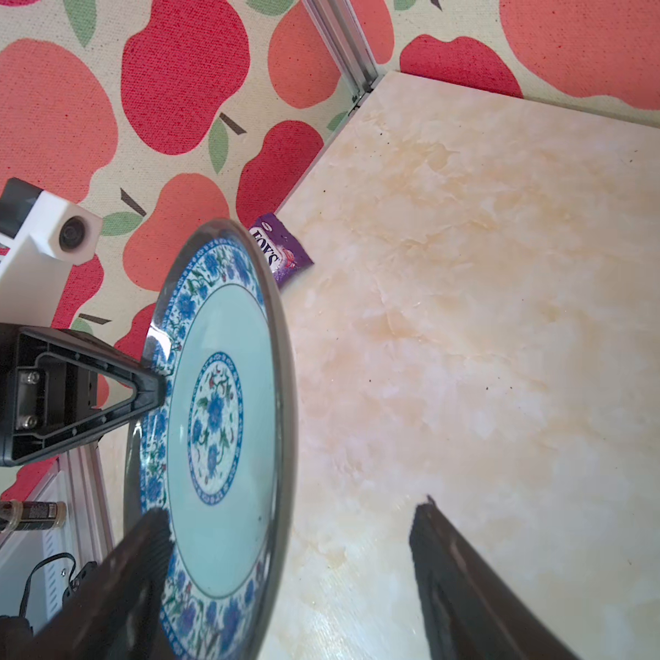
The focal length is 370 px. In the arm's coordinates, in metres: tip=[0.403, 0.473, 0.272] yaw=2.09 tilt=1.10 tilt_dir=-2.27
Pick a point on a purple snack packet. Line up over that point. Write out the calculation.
Purple snack packet: pixel (281, 254)
Spot straight below the gripper: (285, 525)
Offset right in the image ≈ -0.157 m
Offset up in the image ≈ 0.300 m
Image right, in the arm's axes = (cos(yaw), sin(yaw)) = (cos(2.09), sin(2.09)) = (-0.496, 0.868)
Image up, in the arm's axes = (-sin(yaw), cos(yaw)) = (-0.868, -0.496)
Move = offset right × image right + offset up × image up = -0.157 × (-0.496, 0.868) + 0.300 × (-0.868, -0.496) = (-0.183, -0.285) m
Goal = tip + move = (0.403, 0.473) + (-0.183, -0.285) = (0.220, 0.188) m
Distance to move = √((-0.183)² + (-0.285)²) = 0.339 m
Lined up already (within 0.02 m)? 0.339 ≥ 0.02, so no
